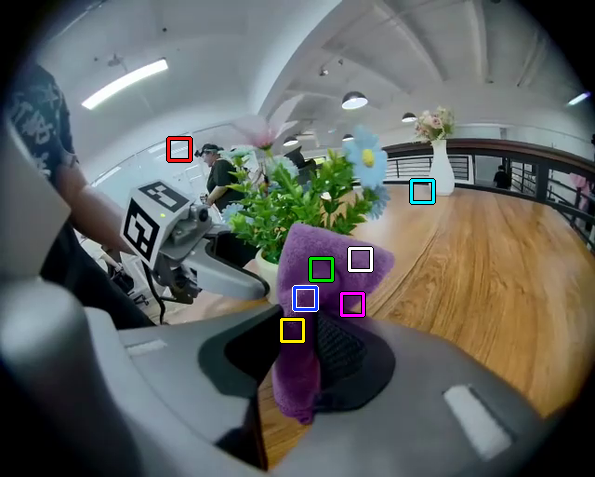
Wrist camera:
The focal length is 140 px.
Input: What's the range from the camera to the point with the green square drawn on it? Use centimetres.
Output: around 8.4 cm
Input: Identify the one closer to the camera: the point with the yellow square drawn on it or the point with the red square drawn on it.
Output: the point with the yellow square drawn on it
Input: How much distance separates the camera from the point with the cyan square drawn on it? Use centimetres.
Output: around 45.9 cm
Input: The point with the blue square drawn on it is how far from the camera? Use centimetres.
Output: around 7.9 cm
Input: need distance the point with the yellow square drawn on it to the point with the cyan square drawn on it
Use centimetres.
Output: around 68.2 cm
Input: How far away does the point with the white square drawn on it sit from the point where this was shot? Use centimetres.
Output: around 7.9 cm
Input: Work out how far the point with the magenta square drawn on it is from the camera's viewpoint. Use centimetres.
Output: around 8.1 cm
